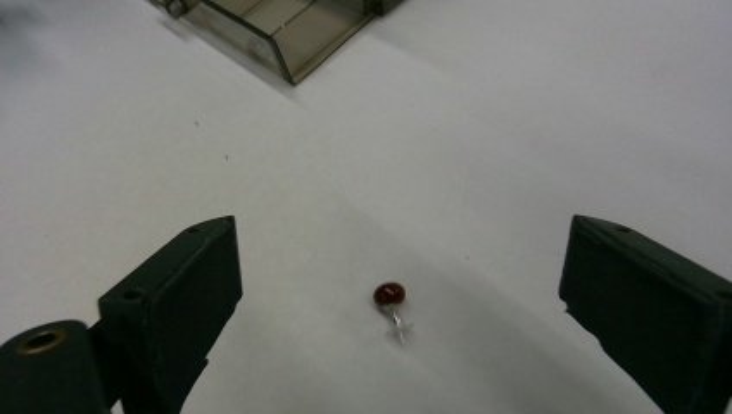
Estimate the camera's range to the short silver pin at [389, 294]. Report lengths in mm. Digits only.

130

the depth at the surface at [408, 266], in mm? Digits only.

144

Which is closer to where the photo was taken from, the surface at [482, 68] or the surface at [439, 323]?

surface at [439, 323]

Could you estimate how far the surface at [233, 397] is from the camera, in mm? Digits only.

128

